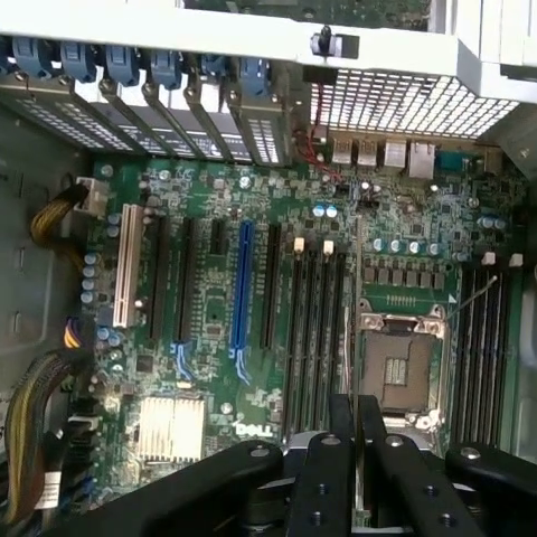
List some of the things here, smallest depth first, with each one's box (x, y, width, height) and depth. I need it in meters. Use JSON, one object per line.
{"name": "multicolored cable bundle", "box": [4, 349, 89, 176], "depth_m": 0.233}
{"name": "multicolored cable bundle", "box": [30, 183, 58, 90], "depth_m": 0.249}
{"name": "multicolored cable bundle", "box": [64, 318, 18, 31], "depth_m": 0.280}
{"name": "red wire", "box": [295, 84, 47, 96], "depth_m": 0.312}
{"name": "green computer motherboard", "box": [85, 153, 440, 352], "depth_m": 0.321}

